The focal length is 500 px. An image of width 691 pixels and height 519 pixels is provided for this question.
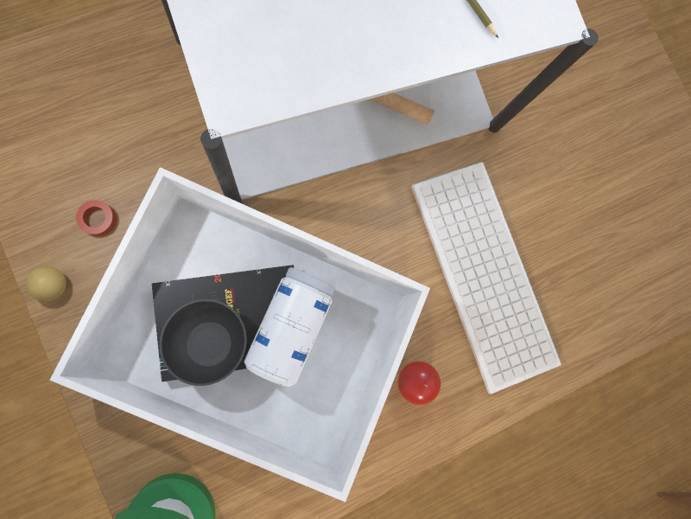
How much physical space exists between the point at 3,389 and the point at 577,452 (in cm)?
191.0

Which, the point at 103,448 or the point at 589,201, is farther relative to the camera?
the point at 589,201

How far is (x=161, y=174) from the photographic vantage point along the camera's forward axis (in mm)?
671

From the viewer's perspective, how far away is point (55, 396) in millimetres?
1584

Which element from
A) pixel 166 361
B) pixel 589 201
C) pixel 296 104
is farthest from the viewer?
pixel 589 201

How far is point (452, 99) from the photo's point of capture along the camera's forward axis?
860mm

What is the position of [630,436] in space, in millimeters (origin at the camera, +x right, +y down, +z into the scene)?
(1022, 633, 1804)

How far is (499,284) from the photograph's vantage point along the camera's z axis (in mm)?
819

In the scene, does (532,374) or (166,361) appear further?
(532,374)

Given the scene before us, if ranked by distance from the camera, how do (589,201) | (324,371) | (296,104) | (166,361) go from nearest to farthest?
1. (296,104)
2. (166,361)
3. (324,371)
4. (589,201)

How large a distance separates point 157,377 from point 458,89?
2.210 ft

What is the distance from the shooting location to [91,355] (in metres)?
0.70

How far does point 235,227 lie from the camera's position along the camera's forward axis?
2.594 feet

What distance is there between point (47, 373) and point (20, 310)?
0.22m

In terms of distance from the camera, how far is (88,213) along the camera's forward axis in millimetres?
763

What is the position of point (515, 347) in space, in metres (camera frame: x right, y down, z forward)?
(0.273, 0.141, 0.811)

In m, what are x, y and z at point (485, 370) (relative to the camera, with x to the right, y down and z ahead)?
(0.223, 0.176, 0.800)

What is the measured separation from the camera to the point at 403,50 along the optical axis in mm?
568

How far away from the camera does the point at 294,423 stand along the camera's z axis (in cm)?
76.4

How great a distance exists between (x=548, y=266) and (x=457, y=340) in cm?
20.3

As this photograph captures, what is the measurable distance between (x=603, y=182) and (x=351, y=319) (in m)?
0.51

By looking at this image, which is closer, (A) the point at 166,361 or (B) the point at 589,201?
(A) the point at 166,361

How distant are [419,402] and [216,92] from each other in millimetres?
507
